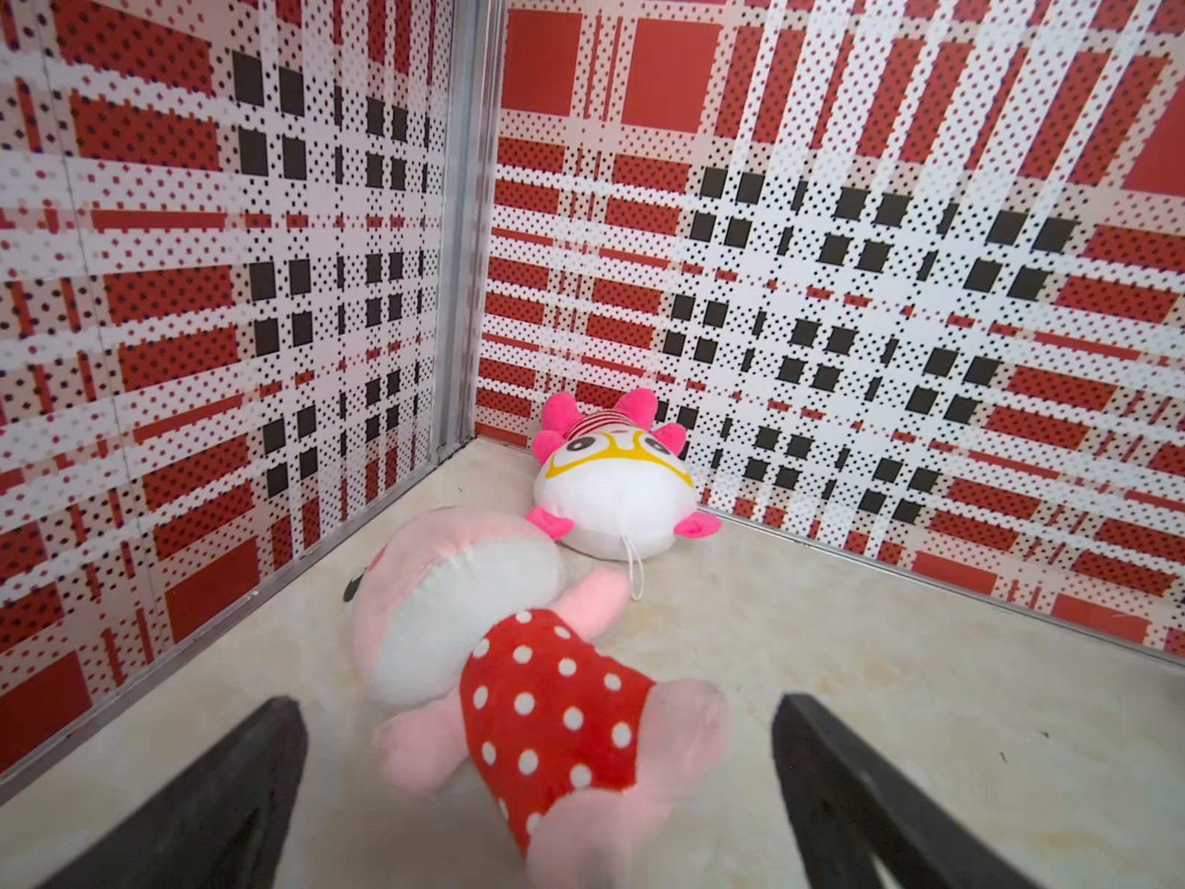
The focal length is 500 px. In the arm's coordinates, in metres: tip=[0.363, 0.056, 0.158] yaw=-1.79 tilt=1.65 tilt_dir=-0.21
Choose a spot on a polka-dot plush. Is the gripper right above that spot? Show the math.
Polka-dot plush: at (550, 723)
Where the gripper would land: below the picture
Error right in the picture ≈ 0.019 m
Error up in the picture ≈ 0.071 m
Picture right, in the arm's axes = (cos(yaw), sin(yaw)) = (cos(-1.79), sin(-1.79)) = (-0.217, -0.976)
Picture up, in the arm's axes = (-sin(yaw), cos(yaw)) = (0.976, -0.217)
Move = error right × picture right + error up × picture up = 0.019 × (-0.217, -0.976) + 0.071 × (0.976, -0.217) = (0.065, -0.034) m
Target = tip + move = (0.363, 0.056) + (0.065, -0.034) = (0.428, 0.022) m
Length of the move = √(0.065² + (-0.034)²) = 0.073 m
Lined up (within 0.02 m)? 0.073 ≥ 0.02, so no
